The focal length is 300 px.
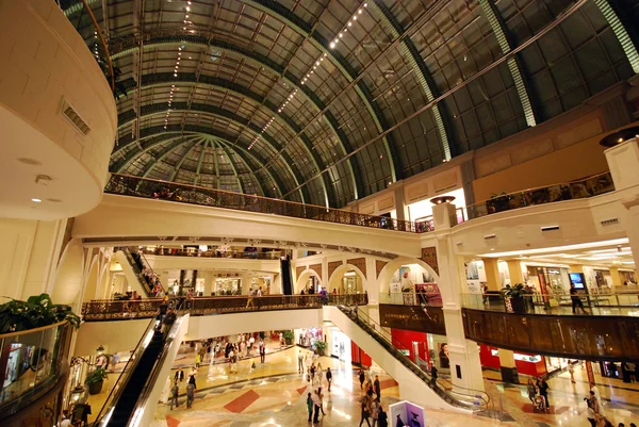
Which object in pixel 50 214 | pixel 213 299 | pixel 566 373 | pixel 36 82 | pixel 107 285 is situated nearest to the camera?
pixel 36 82

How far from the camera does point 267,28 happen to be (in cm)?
1738

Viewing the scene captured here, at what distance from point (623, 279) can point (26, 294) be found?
3127cm

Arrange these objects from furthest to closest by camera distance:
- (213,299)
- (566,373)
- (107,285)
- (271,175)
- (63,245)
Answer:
1. (271,175)
2. (107,285)
3. (566,373)
4. (213,299)
5. (63,245)

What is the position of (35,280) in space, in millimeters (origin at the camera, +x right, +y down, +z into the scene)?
(-5778, 1366, 6176)

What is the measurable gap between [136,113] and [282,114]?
9.73 metres

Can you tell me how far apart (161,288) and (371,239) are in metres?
11.4

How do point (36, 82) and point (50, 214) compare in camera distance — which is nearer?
point (36, 82)

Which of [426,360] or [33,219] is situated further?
[426,360]

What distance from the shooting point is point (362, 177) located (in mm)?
22359

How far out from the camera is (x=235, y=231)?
34.8ft

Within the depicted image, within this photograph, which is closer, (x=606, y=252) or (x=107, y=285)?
(x=606, y=252)

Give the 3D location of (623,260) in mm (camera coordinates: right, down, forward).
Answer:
(16836, 2595, 16797)

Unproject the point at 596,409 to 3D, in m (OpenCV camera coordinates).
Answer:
(8.63, 6.10, 9.44)

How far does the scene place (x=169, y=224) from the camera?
9312mm

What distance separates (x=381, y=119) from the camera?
1884cm

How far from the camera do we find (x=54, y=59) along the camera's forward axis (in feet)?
10.5

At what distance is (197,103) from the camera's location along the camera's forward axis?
23.8m

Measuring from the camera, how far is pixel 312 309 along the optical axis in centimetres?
1584

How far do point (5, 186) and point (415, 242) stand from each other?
47.3 ft

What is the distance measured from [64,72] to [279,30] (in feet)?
54.7

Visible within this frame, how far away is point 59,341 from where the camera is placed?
4.94m

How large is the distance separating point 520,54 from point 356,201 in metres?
12.6
